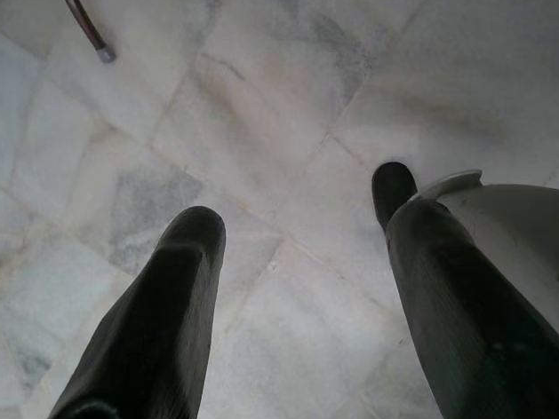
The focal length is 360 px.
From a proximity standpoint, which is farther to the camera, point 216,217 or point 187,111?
point 187,111

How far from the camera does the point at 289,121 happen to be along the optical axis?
0.60 meters

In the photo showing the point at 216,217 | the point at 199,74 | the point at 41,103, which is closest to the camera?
the point at 216,217

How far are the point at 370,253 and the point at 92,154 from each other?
0.54m

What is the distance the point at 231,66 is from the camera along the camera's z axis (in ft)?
2.00

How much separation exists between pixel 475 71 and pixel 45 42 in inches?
29.51

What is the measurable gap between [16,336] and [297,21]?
84.5 cm

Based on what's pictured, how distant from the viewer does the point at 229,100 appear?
0.62 m

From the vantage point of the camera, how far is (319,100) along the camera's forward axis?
1.934 ft

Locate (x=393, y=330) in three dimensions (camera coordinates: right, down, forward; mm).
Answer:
(190, 203, 606)

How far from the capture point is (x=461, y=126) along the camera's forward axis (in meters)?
0.56

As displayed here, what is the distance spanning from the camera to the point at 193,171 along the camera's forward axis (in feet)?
2.11

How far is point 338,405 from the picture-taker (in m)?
0.64

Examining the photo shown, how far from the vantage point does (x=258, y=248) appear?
0.64m

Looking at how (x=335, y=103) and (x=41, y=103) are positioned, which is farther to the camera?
(x=41, y=103)

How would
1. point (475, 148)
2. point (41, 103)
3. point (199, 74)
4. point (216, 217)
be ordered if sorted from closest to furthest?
point (216, 217) → point (475, 148) → point (199, 74) → point (41, 103)

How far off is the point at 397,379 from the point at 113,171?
62.6 cm

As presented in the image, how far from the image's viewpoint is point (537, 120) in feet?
1.76

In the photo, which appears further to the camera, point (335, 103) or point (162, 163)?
point (162, 163)

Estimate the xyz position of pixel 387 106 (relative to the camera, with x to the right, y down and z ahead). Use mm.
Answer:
(170, -162, 572)

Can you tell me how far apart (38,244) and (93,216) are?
0.482 ft

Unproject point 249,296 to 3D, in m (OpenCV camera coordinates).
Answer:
(-0.054, 0.155, 0.649)
